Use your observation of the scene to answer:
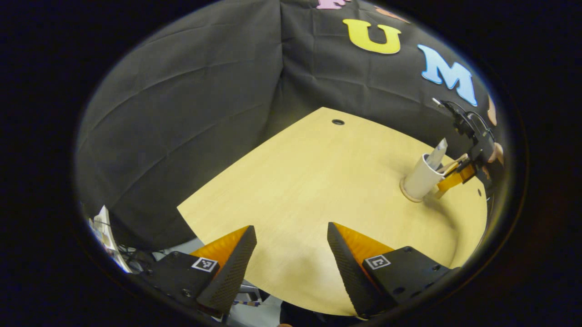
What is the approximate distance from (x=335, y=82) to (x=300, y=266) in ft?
3.131

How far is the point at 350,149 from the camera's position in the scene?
0.443m

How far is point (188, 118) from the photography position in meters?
0.477

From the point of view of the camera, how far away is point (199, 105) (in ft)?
1.625

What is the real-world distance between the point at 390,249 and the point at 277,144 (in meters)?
0.432

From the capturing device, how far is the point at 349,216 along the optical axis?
10.48 inches

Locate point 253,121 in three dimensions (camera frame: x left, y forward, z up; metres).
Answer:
(0.228, 0.825, 0.307)

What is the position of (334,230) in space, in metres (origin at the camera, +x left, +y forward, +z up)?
(-0.044, 0.127, -0.074)

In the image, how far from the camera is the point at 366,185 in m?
0.327

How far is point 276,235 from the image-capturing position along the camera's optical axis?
239mm

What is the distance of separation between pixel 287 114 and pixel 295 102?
0.130m

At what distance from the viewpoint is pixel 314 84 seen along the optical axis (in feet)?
2.546

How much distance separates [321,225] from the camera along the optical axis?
0.831 feet

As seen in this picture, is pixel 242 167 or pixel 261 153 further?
pixel 261 153

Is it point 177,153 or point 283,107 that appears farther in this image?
point 283,107

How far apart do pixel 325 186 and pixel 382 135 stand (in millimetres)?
430

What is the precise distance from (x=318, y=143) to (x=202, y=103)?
542 mm

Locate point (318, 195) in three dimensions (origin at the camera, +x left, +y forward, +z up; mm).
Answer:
(-61, 310, -77)

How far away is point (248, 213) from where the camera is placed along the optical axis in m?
0.274

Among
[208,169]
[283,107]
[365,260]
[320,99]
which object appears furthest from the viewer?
[283,107]

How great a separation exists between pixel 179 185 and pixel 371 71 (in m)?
1.234

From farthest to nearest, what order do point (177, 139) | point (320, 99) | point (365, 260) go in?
point (320, 99), point (177, 139), point (365, 260)

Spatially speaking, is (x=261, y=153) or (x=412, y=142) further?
(x=412, y=142)
